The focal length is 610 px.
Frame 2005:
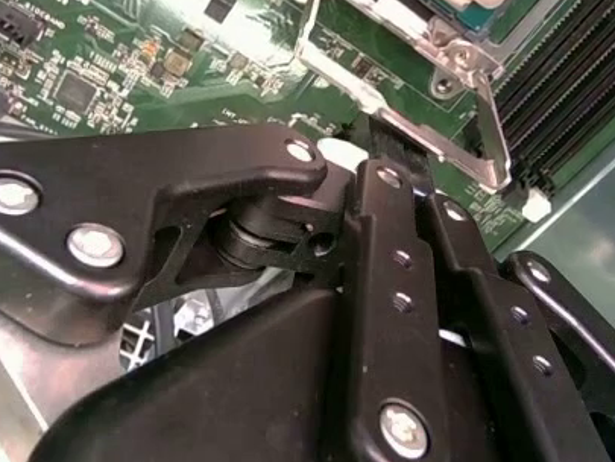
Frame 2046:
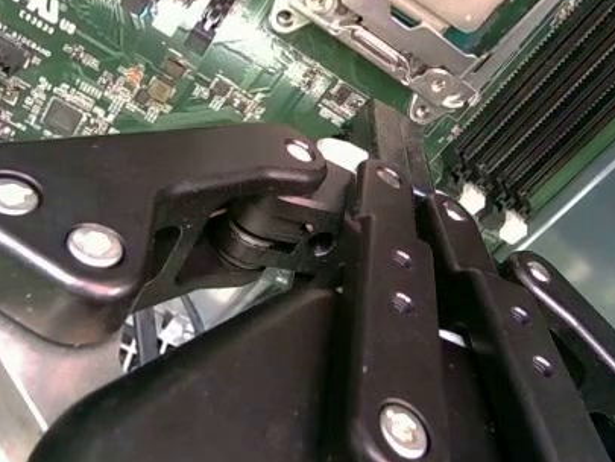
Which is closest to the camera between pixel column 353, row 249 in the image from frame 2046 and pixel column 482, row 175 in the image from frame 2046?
pixel column 353, row 249 in the image from frame 2046

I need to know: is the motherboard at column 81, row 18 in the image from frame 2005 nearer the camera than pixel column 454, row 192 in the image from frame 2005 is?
Yes

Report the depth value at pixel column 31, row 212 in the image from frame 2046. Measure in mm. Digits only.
71

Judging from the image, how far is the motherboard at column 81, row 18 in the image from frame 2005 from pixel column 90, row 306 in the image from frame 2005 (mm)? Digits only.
150

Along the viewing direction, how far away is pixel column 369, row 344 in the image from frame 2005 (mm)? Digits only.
73

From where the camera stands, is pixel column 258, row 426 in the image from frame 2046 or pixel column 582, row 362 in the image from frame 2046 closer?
pixel column 258, row 426 in the image from frame 2046

